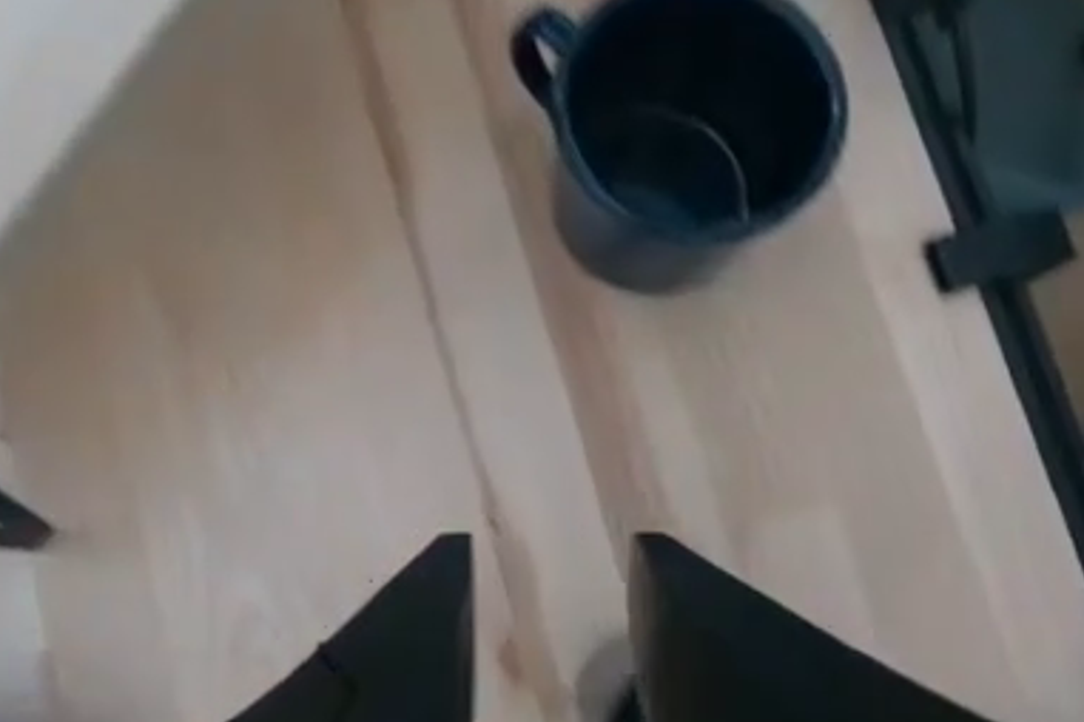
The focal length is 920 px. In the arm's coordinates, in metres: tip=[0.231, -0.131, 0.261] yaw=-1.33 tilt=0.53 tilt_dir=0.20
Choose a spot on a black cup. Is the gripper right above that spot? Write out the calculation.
Black cup: at (687, 89)
Where the gripper would land: (481, 589)
Offset right in the image ≈ 0.086 m
Offset up in the image ≈ 0.207 m
Image right, in the arm's axes = (cos(yaw), sin(yaw)) = (cos(-1.33), sin(-1.33)) = (0.238, -0.971)
Image up, in the arm's axes = (-sin(yaw), cos(yaw)) = (0.971, 0.238)
Move = offset right × image right + offset up × image up = 0.086 × (0.238, -0.971) + 0.207 × (0.971, 0.238) = (0.221, -0.034) m
New position = tip + move = (0.231, -0.131) + (0.221, -0.034) = (0.452, -0.165) m
Distance to move = √(0.221² + (-0.034)²) = 0.224 m
Lined up (within 0.02 m)? 0.224 ≥ 0.02, so no
